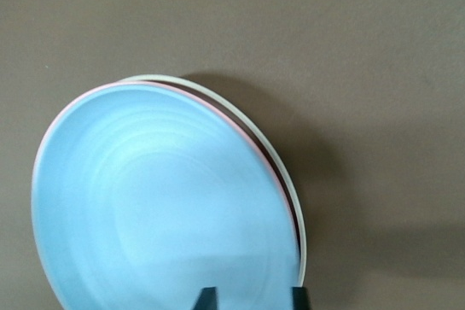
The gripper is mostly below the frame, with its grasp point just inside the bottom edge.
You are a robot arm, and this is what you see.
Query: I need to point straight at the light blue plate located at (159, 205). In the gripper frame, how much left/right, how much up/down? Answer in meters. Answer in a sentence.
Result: Aligning the claw with the light blue plate located at (159, 205) in the tool frame takes 0.068 meters left and 0.038 meters up.
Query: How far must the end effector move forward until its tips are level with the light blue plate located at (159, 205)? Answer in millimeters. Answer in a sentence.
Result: Moving straight along its axis, the tool tip reaches the level of the light blue plate located at (159, 205) after 70 millimeters.
